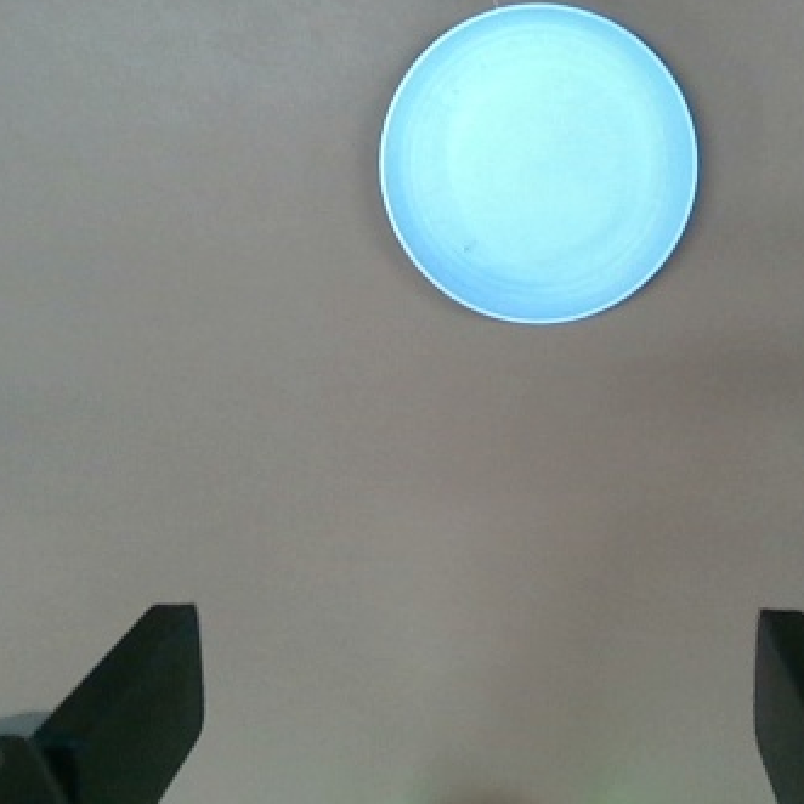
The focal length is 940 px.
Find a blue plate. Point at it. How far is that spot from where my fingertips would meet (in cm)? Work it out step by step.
Where the fingertips would meet: pixel (478, 665), depth: about 16.4 cm
Blue plate: pixel (540, 166), depth: about 60.8 cm
Ahead = object depth - fingertip depth = 60.8 - 16.4 = 44.4 cm
Right of the fingertips: about 1.2 cm
Down from the fingertips: about -15.4 cm
Straight-line distance = sqrt(ahead^2 + right^2 + down^2) = sqrt(44.4^2 + 1.2^2 + (-15.4)^2) = 47.0 cm
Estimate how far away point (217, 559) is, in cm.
67.8
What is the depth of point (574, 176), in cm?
60.7
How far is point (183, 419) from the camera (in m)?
0.66
